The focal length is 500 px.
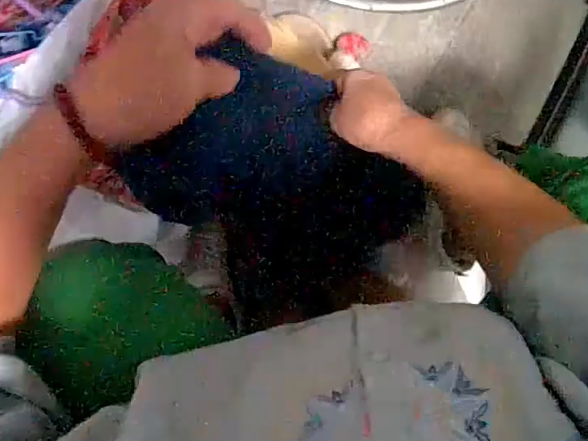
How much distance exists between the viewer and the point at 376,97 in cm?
39.1

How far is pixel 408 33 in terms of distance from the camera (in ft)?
2.117

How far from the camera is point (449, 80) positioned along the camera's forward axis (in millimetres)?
666

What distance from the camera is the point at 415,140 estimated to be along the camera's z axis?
0.358m
